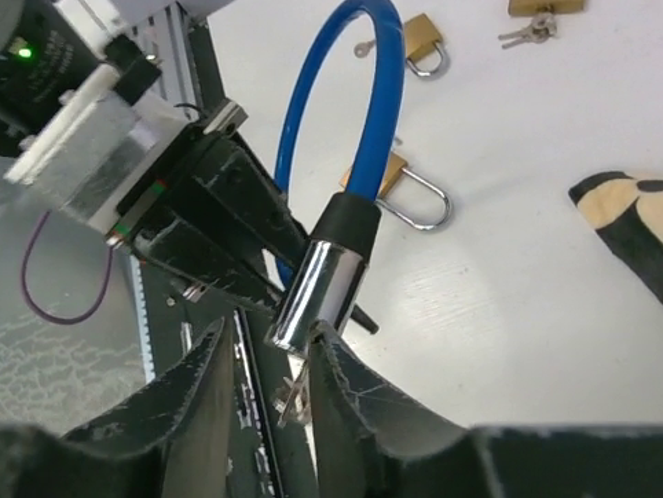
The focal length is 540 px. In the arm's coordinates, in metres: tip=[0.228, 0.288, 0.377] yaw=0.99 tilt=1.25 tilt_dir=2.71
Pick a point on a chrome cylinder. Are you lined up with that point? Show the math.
Chrome cylinder: pixel (322, 293)
Going straight down, the gripper lands at: (444, 411)
Offset right in the image: about 0.006 m, after correcting for the viewing angle (in raw pixels, the point is left of the landing spot)
Offset up in the image: about 0.017 m
Image right, in the arm's axes = (cos(yaw), sin(yaw)) = (cos(0.99), sin(0.99)) = (0.549, 0.836)
Image up, in the arm's axes = (-sin(yaw), cos(yaw)) = (-0.836, 0.549)
Move = offset right * image right + offset up * image up = 0.006 * (0.549, 0.836) + 0.017 * (-0.836, 0.549) = (-0.011, 0.014) m
Goal = tip + move = (0.228, 0.288) + (-0.011, 0.014) = (0.217, 0.302) m
Distance to move = sqrt((-0.011)^2 + 0.014^2) = 0.018 m
Lined up (within 0.02 m)? 0.018 < 0.02, so yes
